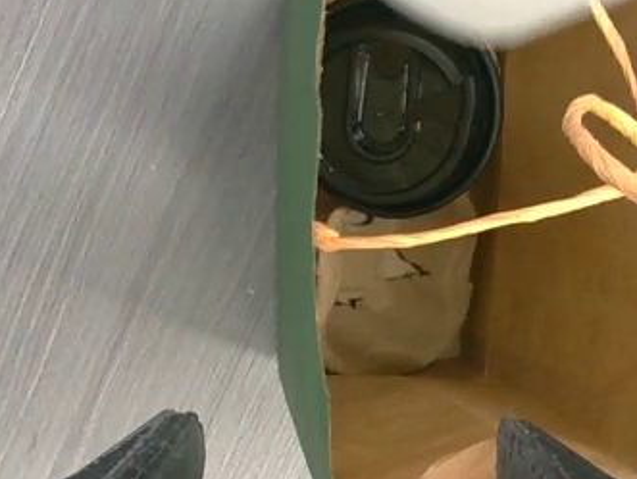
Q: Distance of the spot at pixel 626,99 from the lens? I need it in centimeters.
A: 26.7 cm
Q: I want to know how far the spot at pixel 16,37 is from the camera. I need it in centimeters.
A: 41.3 cm
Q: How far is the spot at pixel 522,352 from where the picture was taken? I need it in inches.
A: 13.9 in
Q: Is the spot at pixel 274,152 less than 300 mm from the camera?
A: no
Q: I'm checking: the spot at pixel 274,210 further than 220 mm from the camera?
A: yes
